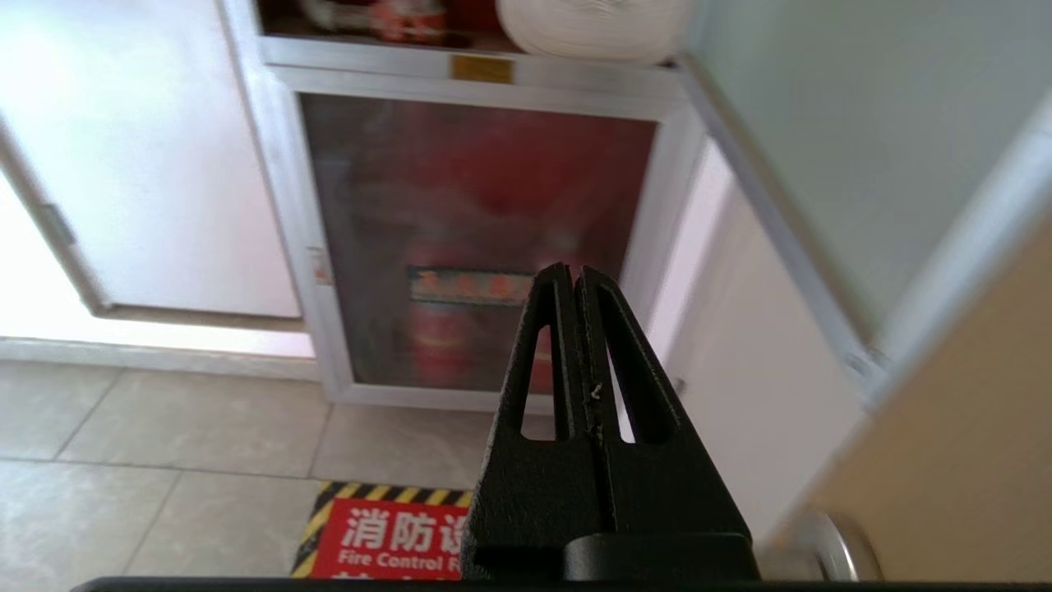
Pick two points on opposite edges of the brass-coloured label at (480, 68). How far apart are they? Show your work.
Real size ~ 9.0 cm
Opposite edges: (450, 66), (513, 71)
Size in the image = sqrt((513 - 450)**2 + (71 - 66)**2) = 63 px
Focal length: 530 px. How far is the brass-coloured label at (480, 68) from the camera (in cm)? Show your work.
Depth = focal length * real size / size in the image = 530 * 9.0 / 63 = 75.7 cm
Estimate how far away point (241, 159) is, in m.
1.11
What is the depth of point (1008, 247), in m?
0.24
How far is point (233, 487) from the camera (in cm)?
125.5
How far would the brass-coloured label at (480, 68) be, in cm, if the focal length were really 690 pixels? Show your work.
Depth = focal length * real size / size in the image = 690 * 9.0 / 63 = 98.6 cm
